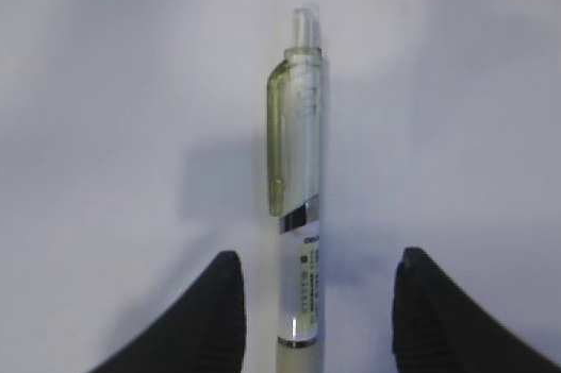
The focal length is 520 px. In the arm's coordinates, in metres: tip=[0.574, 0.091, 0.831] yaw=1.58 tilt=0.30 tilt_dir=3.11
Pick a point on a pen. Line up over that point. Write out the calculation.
Pen: pixel (301, 230)
Spot straight below the gripper: (313, 231)
Error right in the picture ≈ -0.004 m
Error up in the picture ≈ 0.000 m
Picture right, in the arm's axes = (cos(yaw), sin(yaw)) = (cos(1.58), sin(1.58)) = (-0.009, 1.000)
Picture up, in the arm's axes = (-sin(yaw), cos(yaw)) = (-1.000, -0.009)
Move = error right * picture right + error up * picture up = -0.004 * (-0.009, 1.000) + 0.000 * (-1.000, -0.009) = (0.000, -0.004) m
Goal = tip + move = (0.574, 0.091) + (0.000, -0.004) = (0.574, 0.087) m
Distance to move = sqrt(0.000^2 + (-0.004)^2) = 0.004 m
Already lined up (within 0.02 m)? 0.004 < 0.02, so yes
